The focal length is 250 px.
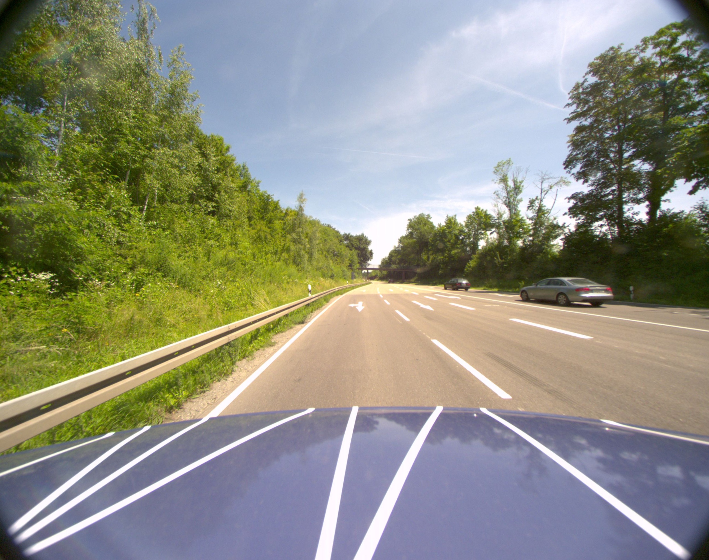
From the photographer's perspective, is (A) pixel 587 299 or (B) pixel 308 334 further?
(A) pixel 587 299

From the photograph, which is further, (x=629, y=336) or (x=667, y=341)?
(x=629, y=336)

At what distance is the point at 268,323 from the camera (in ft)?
21.5

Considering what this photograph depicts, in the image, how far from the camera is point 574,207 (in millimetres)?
24206

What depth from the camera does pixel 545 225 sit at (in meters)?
26.6

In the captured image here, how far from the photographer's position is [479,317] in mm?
10271

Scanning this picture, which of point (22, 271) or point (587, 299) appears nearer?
point (22, 271)

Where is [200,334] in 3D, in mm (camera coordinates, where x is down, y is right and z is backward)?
(1530, -4622, -7417)

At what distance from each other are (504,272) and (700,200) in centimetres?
1922

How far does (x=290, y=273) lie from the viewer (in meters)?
26.6

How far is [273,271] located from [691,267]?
28565mm

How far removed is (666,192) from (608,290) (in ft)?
51.8

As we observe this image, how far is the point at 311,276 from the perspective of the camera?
38849 mm

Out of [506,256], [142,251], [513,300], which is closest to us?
[142,251]

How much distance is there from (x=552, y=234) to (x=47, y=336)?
33.9 metres

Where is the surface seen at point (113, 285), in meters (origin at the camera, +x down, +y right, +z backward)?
(0.07, -7.76, -7.98)

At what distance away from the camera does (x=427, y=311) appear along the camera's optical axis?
41.0ft

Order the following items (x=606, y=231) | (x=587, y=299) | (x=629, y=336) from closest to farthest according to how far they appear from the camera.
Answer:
(x=629, y=336) < (x=587, y=299) < (x=606, y=231)

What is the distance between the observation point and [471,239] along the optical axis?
5267 centimetres

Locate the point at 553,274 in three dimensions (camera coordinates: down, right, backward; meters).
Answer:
(-0.85, 20.68, -26.06)

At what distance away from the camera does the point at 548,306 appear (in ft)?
44.6

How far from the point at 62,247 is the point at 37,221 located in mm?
615

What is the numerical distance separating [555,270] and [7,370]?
34.3m
